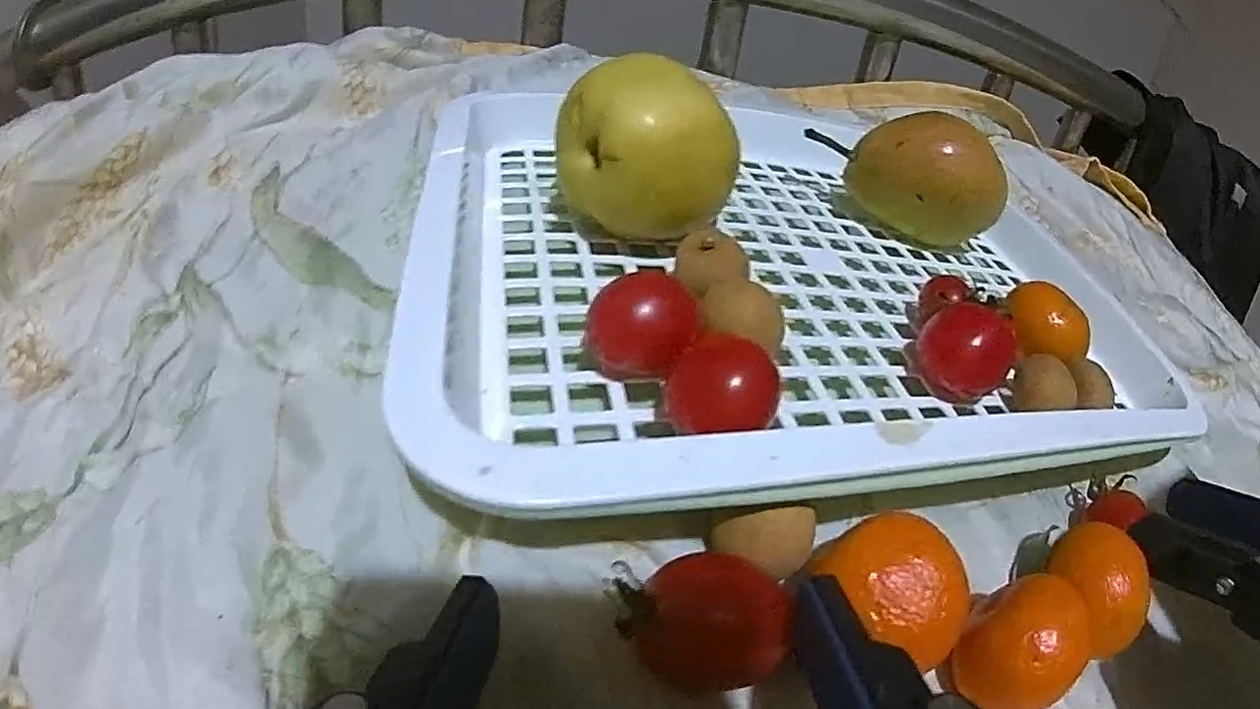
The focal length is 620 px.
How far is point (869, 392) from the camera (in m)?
0.186
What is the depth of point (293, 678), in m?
0.108
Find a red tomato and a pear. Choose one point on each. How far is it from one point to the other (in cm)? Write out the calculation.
Red tomato: at (712, 632), depth ≈ 11.3 cm
Pear: at (925, 177), depth ≈ 24.1 cm
Gap in the image plane ≈ 19.1 cm
Depth gap = 24.1 - 11.3 = 12.8 cm
Distance = √(gap in the image plane² + depth gap²) = √(19.1² + 12.8²) = 23.0 cm
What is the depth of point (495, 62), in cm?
31.4
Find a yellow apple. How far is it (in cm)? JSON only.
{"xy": [646, 144], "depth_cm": 18.3}
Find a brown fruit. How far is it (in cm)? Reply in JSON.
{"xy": [765, 536], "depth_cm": 13.4}
